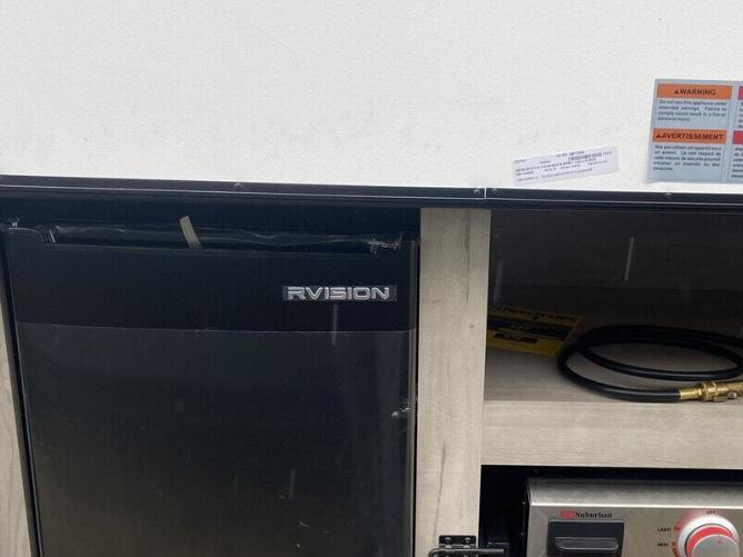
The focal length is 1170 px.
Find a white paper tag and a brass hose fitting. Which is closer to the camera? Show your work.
White paper tag: pixel (564, 165), depth ≈ 109.5 cm
Brass hose fitting: pixel (723, 389), depth ≈ 133.0 cm
Compare the depths: 109.5 < 133.0
Closer: white paper tag
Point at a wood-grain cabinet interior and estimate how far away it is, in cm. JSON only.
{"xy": [540, 420], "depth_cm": 128.7}
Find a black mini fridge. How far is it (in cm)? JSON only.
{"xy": [214, 411], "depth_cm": 120.8}
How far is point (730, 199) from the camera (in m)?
1.112
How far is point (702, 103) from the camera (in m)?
1.087
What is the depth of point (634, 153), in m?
1.097
